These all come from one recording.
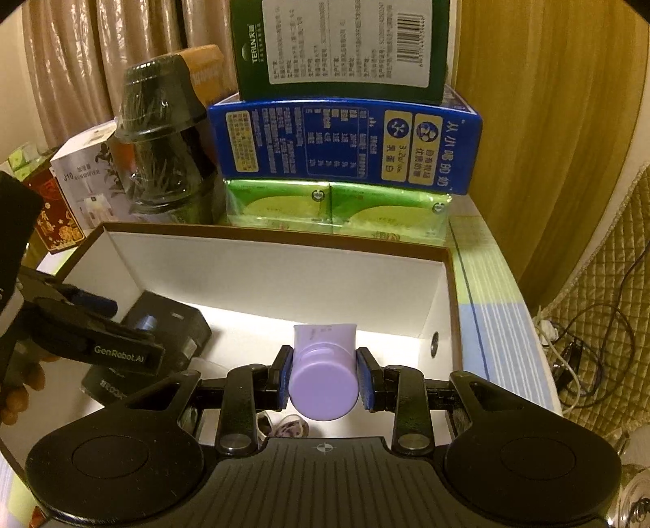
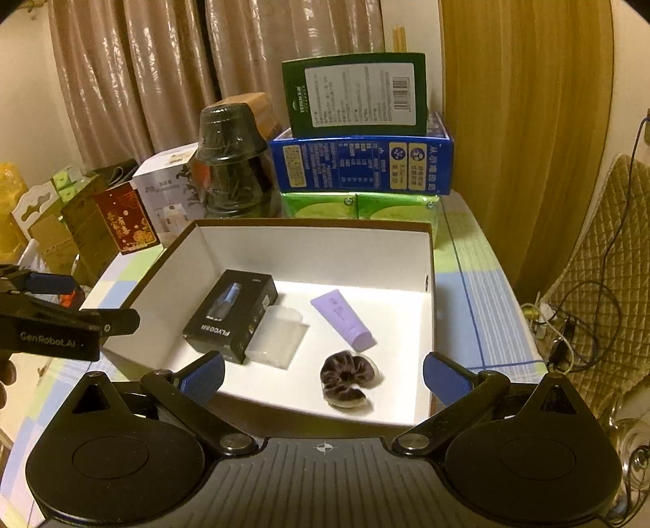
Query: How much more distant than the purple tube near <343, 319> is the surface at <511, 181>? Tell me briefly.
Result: It's 23.8 cm farther away.
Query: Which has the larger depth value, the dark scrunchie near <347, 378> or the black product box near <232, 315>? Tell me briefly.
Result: The black product box, by depth.
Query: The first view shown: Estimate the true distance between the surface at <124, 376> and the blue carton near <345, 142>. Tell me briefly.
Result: It's about 30.3 cm.
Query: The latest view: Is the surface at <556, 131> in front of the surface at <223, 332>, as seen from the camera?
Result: No.
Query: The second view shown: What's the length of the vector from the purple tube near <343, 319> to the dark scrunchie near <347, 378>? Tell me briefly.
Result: Looks like 8.2 cm.
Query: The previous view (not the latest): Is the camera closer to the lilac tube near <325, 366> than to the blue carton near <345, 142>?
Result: Yes.
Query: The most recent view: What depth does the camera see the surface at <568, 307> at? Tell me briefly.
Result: About 64.1 cm.
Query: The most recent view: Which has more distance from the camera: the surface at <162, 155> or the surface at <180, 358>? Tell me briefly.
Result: Farther: the surface at <162, 155>
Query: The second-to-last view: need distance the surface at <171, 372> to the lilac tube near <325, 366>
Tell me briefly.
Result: About 19.4 cm.
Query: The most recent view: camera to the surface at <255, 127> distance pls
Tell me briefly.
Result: The surface at <255, 127> sits about 43.5 cm away.
